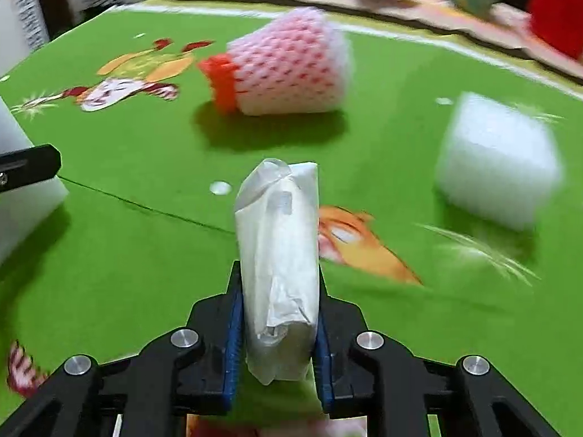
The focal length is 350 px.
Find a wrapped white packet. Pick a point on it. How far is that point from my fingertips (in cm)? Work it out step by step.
Where the fingertips would meet: pixel (276, 284), depth ≈ 12.9 cm
Wrapped white packet: pixel (280, 256), depth ≈ 9.2 cm
Ahead = object depth - fingertip depth = 9.2 - 12.9 = -3.7 cm
Right of the fingertips ≈ 0.1 cm
Down from the fingertips ≈ -1.8 cm
Distance = sqrt(ahead^2 + right^2 + down^2) = sqrt((-3.7)^2 + 0.1^2 + (-1.8)^2) = 4.1 cm
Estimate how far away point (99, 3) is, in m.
2.604
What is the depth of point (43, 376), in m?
0.118
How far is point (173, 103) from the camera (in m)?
0.263
